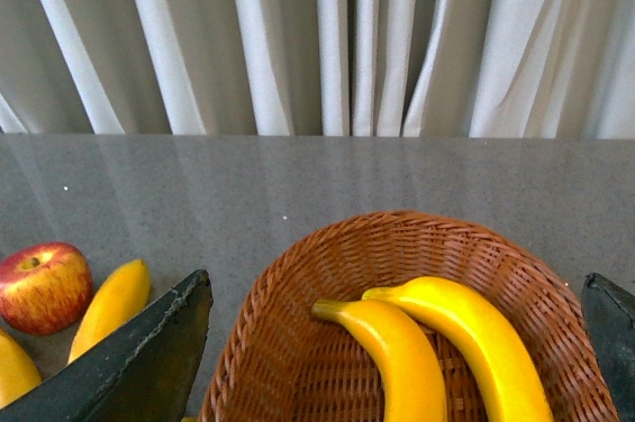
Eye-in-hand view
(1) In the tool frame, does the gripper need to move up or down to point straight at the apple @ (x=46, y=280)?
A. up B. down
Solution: B
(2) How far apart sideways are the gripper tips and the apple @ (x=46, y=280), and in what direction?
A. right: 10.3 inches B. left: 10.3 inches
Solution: B
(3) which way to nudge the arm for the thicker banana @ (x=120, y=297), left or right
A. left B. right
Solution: A
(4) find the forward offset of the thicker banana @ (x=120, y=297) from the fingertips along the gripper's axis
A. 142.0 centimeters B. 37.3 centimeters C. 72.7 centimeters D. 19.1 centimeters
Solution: D
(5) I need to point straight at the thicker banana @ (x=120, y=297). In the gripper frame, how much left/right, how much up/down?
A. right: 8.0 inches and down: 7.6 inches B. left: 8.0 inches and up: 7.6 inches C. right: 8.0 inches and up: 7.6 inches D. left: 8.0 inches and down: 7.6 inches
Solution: D
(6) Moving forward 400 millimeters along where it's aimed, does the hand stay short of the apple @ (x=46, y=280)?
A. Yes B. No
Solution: B
